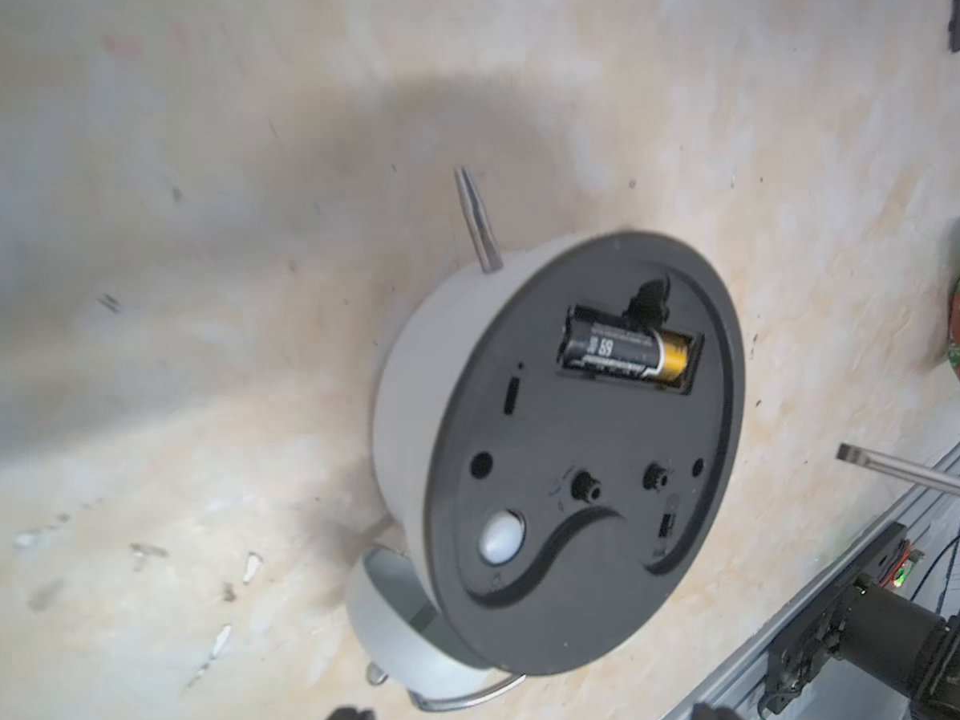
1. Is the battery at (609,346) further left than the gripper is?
No
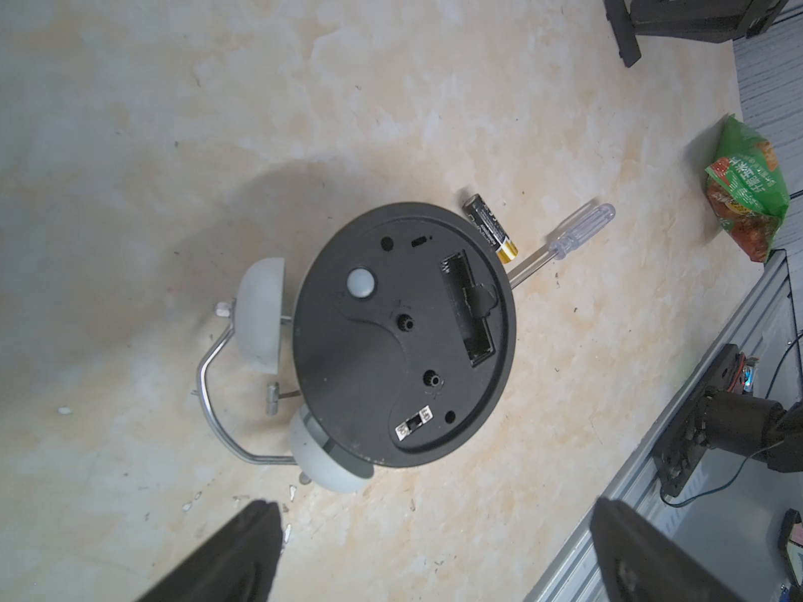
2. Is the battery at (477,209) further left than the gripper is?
No
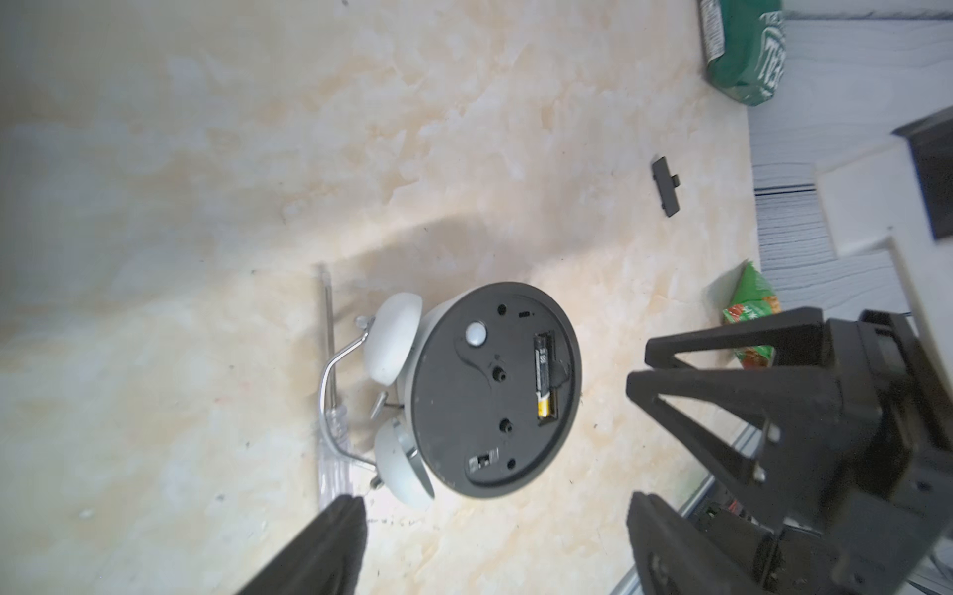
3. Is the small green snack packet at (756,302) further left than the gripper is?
No
